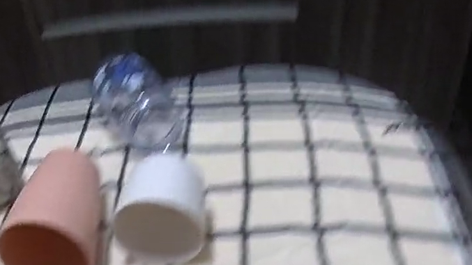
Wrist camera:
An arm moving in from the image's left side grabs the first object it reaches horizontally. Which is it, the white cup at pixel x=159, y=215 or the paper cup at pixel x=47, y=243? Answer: the paper cup
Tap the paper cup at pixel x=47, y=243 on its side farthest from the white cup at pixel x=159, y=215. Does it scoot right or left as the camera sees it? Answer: right
